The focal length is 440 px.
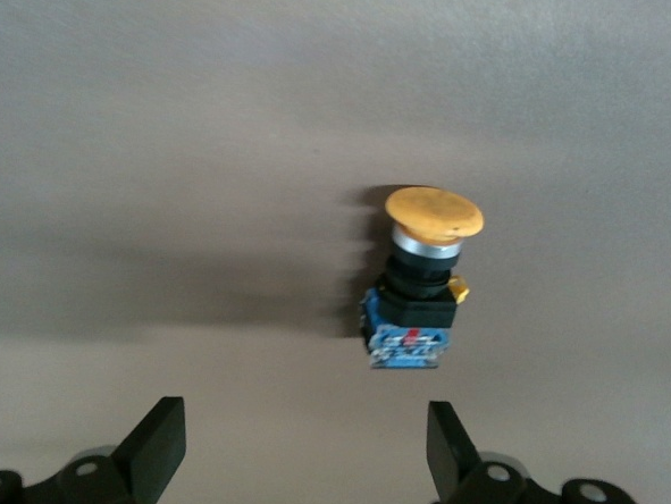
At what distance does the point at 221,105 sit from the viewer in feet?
0.545

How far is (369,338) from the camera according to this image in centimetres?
20.0

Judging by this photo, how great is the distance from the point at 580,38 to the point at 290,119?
0.388ft

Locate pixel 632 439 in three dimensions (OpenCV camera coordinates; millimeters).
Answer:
(204, 129, 296)

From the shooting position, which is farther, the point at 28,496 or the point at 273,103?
the point at 273,103

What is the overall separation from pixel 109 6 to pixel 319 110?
78 millimetres

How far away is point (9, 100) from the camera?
155mm

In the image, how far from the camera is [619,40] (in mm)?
175

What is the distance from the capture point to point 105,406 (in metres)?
0.223

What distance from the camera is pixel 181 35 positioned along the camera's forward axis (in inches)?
6.06

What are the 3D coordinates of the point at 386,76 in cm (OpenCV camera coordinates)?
(2.0, -6.7, 17.0)

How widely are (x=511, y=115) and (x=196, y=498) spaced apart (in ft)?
0.898

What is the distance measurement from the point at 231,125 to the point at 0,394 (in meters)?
0.175

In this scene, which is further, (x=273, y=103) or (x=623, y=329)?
(x=623, y=329)

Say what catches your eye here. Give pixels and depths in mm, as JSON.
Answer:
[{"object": "button", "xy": [420, 282], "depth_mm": 184}]

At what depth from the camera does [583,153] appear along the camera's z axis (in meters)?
0.196

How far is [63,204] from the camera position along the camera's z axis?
17.4cm

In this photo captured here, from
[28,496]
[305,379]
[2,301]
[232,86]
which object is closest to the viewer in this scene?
[28,496]
